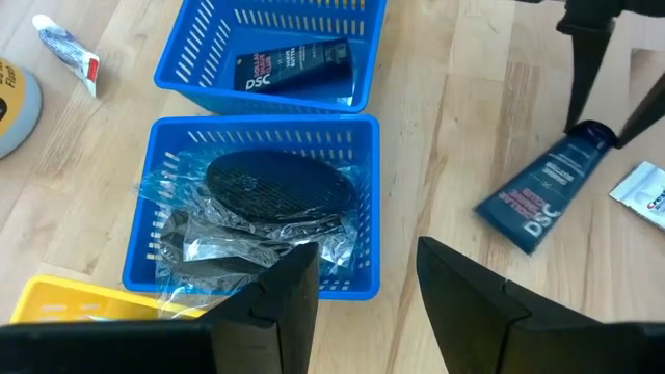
(1) With the camera turning rightward, would whatever is at the centre of the current view leave the shot later or earlier than the adjacent blue basket at (x=224, y=29)?
Solution: later
(2) If the toothpaste tube at (x=79, y=58) were slid right in the camera's view with the gripper held still, would the two get closer?
Solution: yes
(3) From the camera's viewpoint, should the dark tube at (x=523, y=209) be moved left or right to close the sideways gap to the toothpaste tube at (x=79, y=58)?
Solution: left
(4) Starting a slow upward pan at the bottom of the picture, which would a viewer see before the other: the toothpaste tube at (x=79, y=58) or the dark tube at (x=523, y=209)?
Solution: the dark tube
